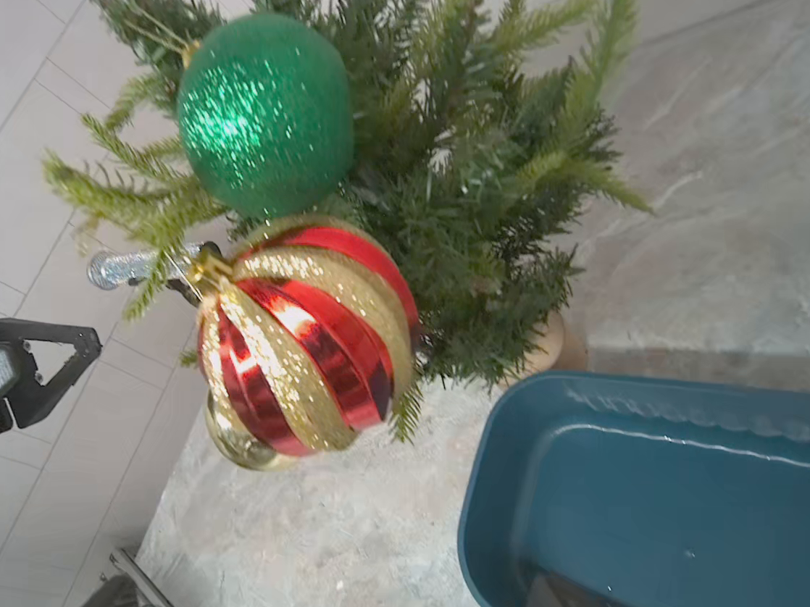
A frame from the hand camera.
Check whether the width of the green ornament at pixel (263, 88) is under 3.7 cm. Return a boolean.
false
